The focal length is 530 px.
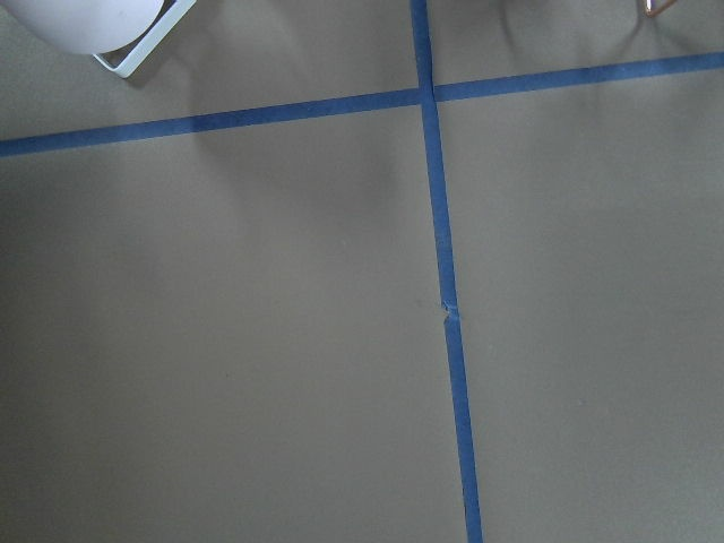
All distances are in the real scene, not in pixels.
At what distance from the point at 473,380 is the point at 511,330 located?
0.132ft

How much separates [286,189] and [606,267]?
8.15 inches

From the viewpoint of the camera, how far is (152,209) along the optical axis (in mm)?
331

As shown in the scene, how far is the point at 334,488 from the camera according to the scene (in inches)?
13.58

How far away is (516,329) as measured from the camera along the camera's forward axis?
0.335 meters

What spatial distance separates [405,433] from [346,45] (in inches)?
9.72

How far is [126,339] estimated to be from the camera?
13.32 inches

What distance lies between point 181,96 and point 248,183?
6.7 cm

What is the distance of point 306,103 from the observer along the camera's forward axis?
325 mm

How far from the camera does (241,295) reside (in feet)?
1.100

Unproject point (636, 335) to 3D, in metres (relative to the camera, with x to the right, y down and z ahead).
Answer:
(0.174, 0.039, 0.334)

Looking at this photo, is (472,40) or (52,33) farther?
(472,40)

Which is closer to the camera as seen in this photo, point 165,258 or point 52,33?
point 52,33

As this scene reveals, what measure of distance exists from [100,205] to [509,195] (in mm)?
257

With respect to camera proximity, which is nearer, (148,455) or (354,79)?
(354,79)

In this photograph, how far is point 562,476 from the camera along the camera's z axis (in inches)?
13.50

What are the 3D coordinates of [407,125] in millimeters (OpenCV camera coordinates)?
(28, -92, 325)

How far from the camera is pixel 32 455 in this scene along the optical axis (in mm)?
345

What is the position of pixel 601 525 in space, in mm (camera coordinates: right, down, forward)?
(157, 165, 345)

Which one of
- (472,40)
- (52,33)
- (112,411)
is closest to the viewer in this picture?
(52,33)

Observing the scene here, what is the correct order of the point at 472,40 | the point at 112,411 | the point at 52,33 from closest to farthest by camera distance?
the point at 52,33, the point at 472,40, the point at 112,411

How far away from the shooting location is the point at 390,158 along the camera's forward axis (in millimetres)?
327

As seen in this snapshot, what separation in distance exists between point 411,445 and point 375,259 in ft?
0.404
